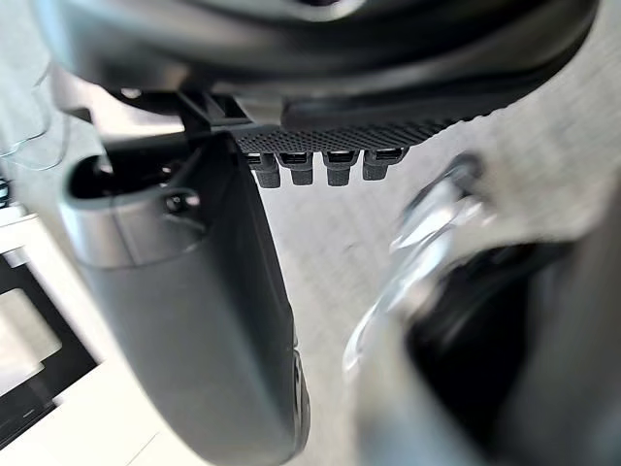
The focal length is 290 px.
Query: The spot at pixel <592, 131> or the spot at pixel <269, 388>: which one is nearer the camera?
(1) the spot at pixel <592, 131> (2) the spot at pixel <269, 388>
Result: 2
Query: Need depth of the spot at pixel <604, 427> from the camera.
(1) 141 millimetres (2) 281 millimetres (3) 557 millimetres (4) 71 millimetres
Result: 4
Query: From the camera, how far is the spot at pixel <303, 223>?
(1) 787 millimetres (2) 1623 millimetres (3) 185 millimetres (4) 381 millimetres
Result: 1
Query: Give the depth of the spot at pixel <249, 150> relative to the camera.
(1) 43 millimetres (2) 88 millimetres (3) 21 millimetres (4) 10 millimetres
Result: 2
